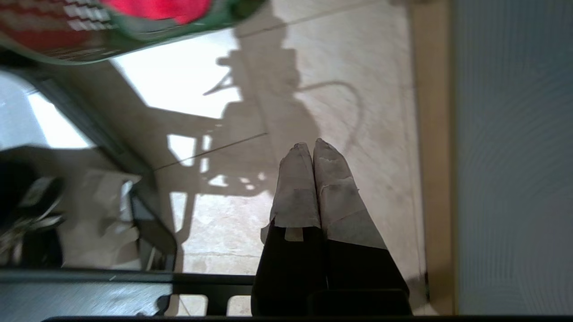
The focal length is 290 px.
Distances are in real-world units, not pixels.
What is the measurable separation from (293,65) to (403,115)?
0.309 meters

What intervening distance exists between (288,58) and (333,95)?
0.133 m

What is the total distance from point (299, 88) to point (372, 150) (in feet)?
0.838

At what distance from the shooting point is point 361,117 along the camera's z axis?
0.709 meters

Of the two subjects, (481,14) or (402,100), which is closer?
(481,14)

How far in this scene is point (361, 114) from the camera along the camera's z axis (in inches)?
27.74

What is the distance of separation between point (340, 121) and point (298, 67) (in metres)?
0.167

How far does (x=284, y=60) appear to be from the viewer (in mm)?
635

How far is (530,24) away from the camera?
15.82 inches

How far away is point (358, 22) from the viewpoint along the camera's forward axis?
0.625 metres

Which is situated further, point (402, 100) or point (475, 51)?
point (402, 100)

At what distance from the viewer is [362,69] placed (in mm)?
664

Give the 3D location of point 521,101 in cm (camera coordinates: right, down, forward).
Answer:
(36.9, -9.8, 45.8)

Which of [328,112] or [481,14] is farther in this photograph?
[328,112]

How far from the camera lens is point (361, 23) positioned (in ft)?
2.058

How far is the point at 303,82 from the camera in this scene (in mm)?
656

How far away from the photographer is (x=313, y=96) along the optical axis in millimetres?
679

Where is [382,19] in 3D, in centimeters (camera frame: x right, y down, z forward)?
(20.4, -31.5, 63.4)

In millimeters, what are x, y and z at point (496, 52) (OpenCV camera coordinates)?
(334, -177, 464)

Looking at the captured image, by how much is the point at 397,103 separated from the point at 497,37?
276 mm

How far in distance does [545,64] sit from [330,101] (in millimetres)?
381
